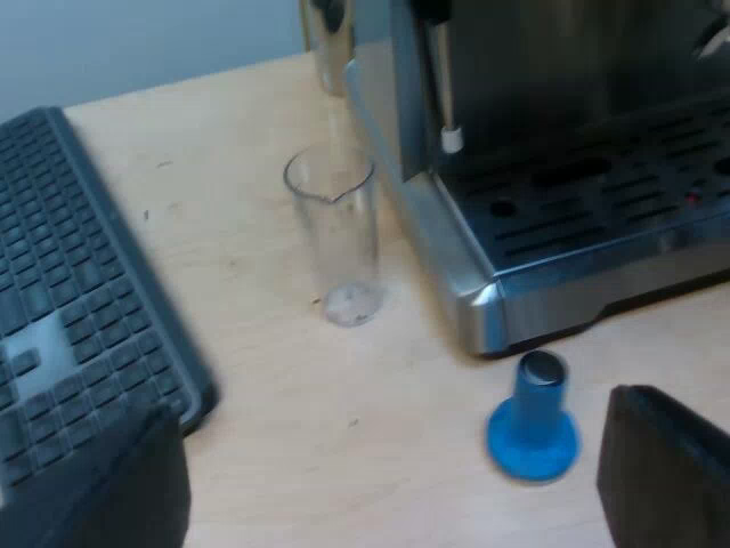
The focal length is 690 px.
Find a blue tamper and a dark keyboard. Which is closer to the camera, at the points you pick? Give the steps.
Blue tamper: pixel (533, 418), depth ≈ 35.1 cm
Dark keyboard: pixel (80, 297), depth ≈ 48.7 cm
Depths: 35.1 < 48.7
Closer: blue tamper
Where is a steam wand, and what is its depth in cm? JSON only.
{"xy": [447, 91], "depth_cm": 43.0}
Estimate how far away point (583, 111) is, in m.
0.488
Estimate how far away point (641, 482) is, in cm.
10.4
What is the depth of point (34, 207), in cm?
56.3
